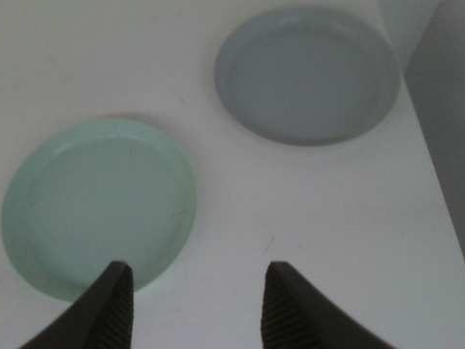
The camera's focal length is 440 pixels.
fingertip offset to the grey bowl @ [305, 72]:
right: 0.131 m, up: 0.010 m, forward: 0.377 m
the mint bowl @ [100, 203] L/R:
left
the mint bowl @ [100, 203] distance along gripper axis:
0.291 m
